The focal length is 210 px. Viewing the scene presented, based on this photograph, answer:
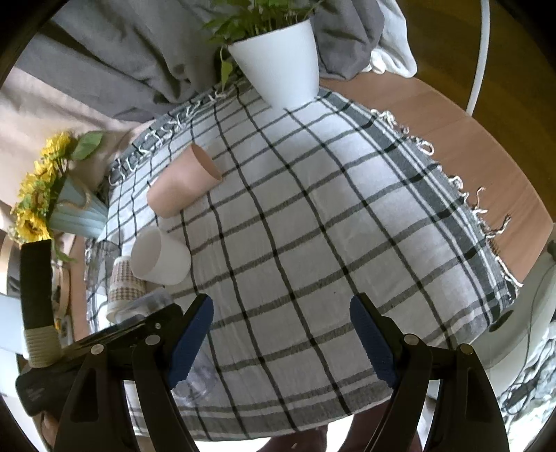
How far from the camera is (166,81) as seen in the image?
0.334 m

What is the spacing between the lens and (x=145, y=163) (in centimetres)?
43.7

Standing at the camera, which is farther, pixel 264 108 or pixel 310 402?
pixel 264 108

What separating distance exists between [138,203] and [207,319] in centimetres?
40.1

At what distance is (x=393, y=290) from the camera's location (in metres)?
0.189

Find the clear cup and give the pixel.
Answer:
(198, 381)

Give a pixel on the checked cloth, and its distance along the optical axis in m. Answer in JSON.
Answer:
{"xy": [313, 226], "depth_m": 0.242}

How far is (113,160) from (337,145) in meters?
0.572

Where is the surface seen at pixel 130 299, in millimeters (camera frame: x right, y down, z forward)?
(-205, 83, 231)

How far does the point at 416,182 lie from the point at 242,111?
13.82 inches

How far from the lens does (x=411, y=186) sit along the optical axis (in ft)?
0.716

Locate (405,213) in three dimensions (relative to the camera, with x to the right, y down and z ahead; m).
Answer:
(0.142, -0.028, 0.211)

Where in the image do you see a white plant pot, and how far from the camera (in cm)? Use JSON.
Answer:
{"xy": [281, 56], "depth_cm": 23.1}

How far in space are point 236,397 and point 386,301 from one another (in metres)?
0.198

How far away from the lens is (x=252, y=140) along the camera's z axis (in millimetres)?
329

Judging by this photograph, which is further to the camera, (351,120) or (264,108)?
(264,108)

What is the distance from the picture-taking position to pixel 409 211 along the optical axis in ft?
0.691

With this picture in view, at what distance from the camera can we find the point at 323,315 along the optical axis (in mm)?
203

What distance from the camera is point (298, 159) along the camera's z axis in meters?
0.284

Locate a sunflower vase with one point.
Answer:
[73, 212]

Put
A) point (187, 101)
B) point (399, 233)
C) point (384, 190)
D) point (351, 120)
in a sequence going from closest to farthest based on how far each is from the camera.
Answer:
point (399, 233) → point (384, 190) → point (351, 120) → point (187, 101)
